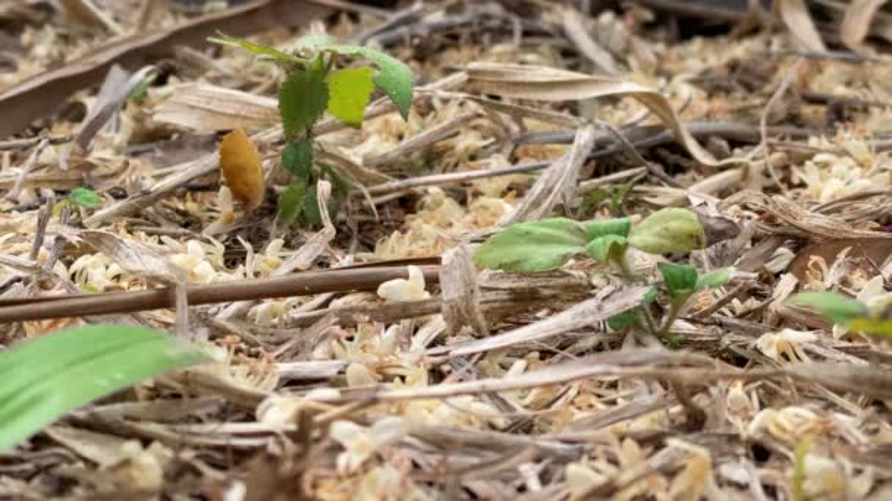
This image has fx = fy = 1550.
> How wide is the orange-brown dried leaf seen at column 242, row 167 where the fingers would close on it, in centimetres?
1.5 centimetres
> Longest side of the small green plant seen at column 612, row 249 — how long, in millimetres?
78 millimetres
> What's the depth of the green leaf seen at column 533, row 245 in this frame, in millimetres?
494 millimetres
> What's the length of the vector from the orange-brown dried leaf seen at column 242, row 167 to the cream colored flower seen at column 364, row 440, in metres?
0.206 metres
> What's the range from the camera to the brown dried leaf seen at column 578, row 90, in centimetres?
67.9 centimetres
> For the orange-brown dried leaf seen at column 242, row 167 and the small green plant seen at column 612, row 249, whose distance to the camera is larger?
The orange-brown dried leaf
